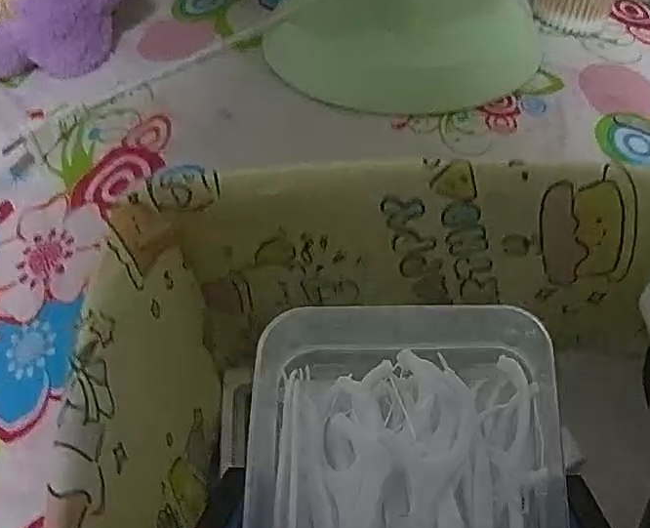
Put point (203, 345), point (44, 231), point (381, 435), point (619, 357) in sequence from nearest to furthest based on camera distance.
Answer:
point (381, 435), point (203, 345), point (619, 357), point (44, 231)

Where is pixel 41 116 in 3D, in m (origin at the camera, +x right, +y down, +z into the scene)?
(-0.183, -0.097, 0.348)

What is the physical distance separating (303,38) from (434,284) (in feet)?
0.726

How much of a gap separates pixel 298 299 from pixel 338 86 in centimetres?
17.8

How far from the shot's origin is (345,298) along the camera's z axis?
18.4 centimetres

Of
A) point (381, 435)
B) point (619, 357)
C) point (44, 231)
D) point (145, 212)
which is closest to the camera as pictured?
point (381, 435)

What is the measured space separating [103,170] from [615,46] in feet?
1.090

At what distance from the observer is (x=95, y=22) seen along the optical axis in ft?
1.171

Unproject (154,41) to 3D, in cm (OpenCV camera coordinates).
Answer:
(-12.0, -15.5, 38.6)

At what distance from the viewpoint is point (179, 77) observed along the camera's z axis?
35.5 centimetres

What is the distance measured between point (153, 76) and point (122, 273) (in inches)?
10.00

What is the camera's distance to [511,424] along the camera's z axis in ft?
0.357

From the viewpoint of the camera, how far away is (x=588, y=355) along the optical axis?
208 millimetres

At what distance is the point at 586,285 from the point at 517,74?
0.629ft

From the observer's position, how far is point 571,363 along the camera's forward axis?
0.680ft

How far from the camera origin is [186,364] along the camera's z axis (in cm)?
17.3

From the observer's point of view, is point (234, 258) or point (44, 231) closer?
point (234, 258)

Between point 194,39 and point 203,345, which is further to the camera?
point 194,39

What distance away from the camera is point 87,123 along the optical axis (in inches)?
13.30

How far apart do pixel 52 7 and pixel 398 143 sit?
0.787ft

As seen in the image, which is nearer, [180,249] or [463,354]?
[463,354]

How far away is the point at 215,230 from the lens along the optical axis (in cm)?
16.3

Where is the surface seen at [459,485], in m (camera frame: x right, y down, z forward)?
(0.024, 0.040, 0.100)
